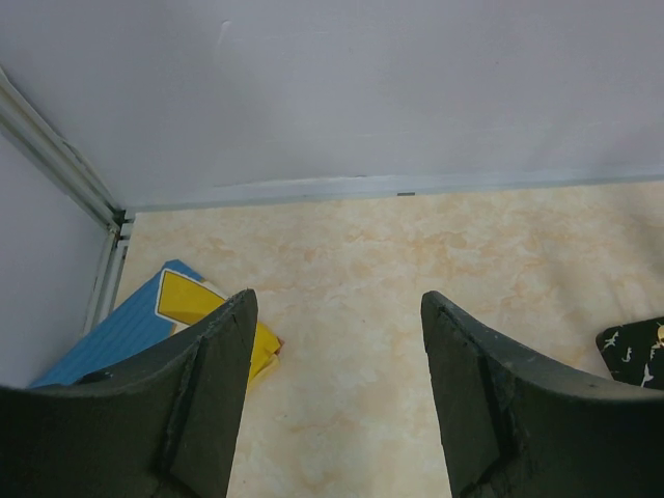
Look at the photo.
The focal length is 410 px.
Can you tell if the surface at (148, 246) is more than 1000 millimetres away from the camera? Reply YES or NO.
NO

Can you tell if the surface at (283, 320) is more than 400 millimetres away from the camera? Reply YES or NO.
YES

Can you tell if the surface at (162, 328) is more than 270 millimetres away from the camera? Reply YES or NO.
YES

